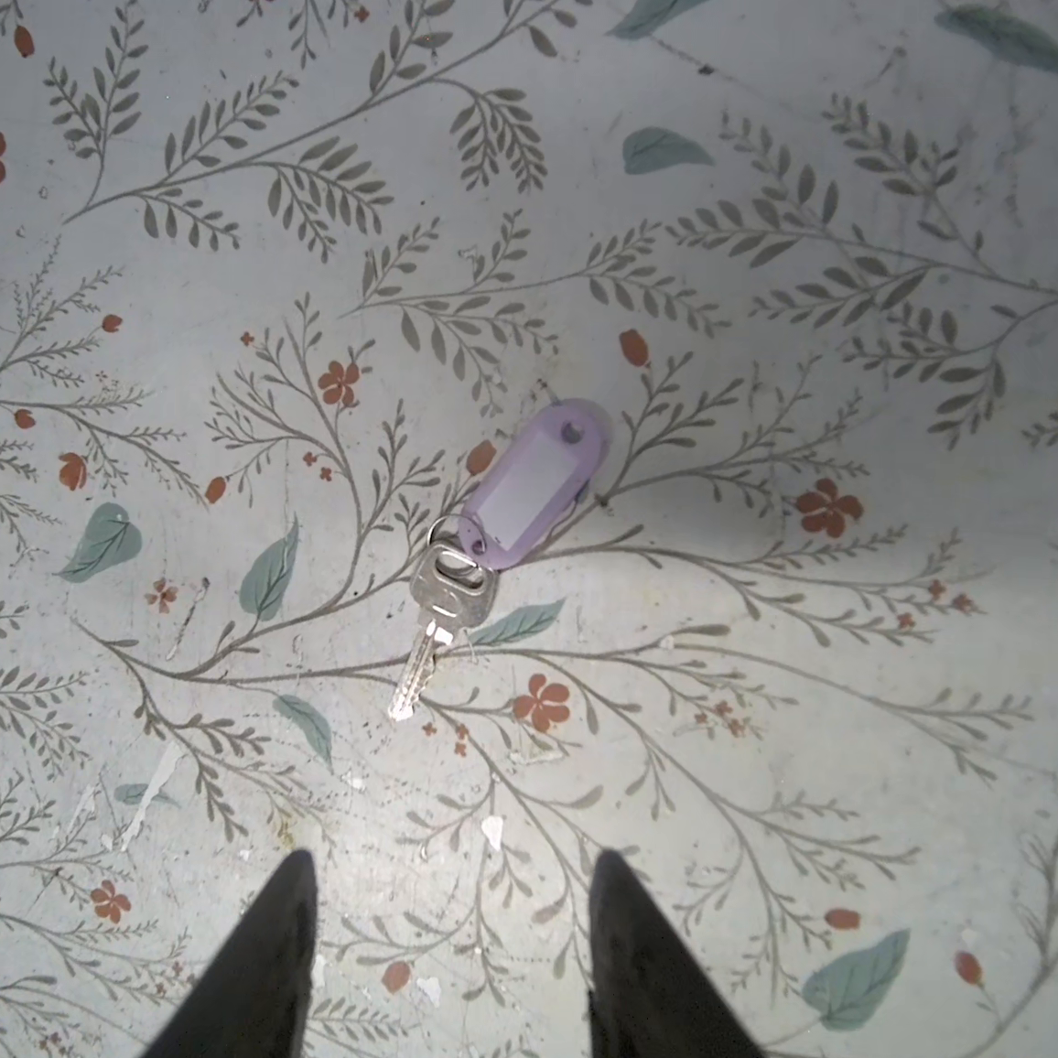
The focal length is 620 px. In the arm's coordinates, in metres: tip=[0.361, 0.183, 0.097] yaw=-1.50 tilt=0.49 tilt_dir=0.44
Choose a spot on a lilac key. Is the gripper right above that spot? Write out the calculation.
Lilac key: pixel (452, 579)
Spot straight below the gripper: (519, 725)
Gap right in the picture: about -0.020 m
Gap up in the picture: about 0.040 m
Picture right, in the arm's axes = (cos(yaw), sin(yaw)) = (cos(-1.50), sin(-1.50)) = (0.071, -0.997)
Picture up, in the arm's axes = (-sin(yaw), cos(yaw)) = (0.997, 0.071)
Move = gap right * picture right + gap up * picture up = -0.020 * (0.071, -0.997) + 0.040 * (0.997, 0.071) = (0.038, 0.023) m
New position = tip + move = (0.361, 0.183) + (0.038, 0.023) = (0.399, 0.206) m
Length of the move = sqrt(0.038^2 + 0.023^2) = 0.044 m
Lined up (within 0.02 m)? 0.044 >= 0.02, so no
